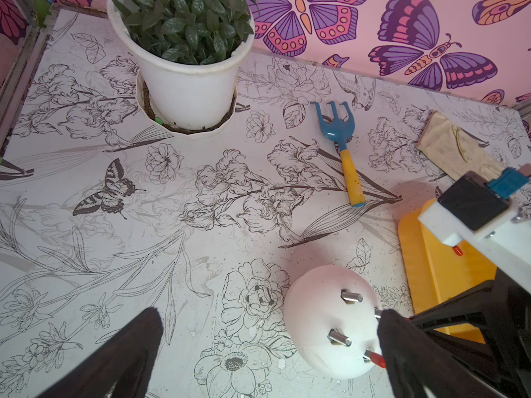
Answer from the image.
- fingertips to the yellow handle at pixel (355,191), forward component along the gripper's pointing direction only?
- To be level with the yellow handle at pixel (355,191), the gripper must still advance 294 mm.
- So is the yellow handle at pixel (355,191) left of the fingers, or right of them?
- The yellow handle at pixel (355,191) lies to the gripper's right.
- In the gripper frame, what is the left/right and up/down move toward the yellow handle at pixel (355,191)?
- Aligning the claw with the yellow handle at pixel (355,191) in the gripper frame takes 151 mm to the right and 85 mm down.
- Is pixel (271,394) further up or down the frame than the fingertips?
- Pixel (271,394) is further down in the frame.
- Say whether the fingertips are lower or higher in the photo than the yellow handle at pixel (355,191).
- The fingertips are lower in the photo.
